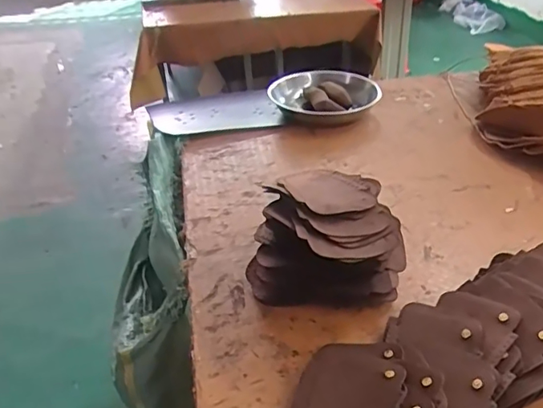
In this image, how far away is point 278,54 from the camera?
165.7 centimetres

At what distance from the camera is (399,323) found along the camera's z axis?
523 millimetres

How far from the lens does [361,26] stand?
1.631 m

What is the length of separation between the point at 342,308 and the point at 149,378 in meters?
0.318

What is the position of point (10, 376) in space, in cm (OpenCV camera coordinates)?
(-68.5, 45.4, 141.9)

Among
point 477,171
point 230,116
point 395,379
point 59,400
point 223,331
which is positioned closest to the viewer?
point 395,379

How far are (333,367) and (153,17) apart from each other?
1.304 meters

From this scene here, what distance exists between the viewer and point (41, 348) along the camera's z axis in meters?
1.496

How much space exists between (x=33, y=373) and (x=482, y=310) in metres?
1.295

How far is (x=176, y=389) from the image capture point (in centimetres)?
72.6

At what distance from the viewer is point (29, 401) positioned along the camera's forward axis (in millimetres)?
1343

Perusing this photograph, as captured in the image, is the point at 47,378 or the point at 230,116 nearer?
the point at 230,116

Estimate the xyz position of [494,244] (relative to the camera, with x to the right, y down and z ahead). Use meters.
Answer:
(0.280, 0.051, 0.650)

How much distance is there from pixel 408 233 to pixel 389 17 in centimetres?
157.8

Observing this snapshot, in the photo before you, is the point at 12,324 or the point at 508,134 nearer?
the point at 508,134

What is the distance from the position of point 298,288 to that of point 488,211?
0.317 meters

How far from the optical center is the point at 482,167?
31.21 inches

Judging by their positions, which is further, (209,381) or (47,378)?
(47,378)

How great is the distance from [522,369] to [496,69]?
2.149 ft

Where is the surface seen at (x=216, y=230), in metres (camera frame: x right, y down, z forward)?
(-0.072, 0.035, 0.699)

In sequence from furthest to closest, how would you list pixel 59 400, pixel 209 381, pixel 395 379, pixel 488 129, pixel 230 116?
pixel 59 400 > pixel 230 116 > pixel 488 129 > pixel 209 381 > pixel 395 379

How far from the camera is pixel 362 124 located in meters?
0.934

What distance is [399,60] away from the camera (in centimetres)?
219.0
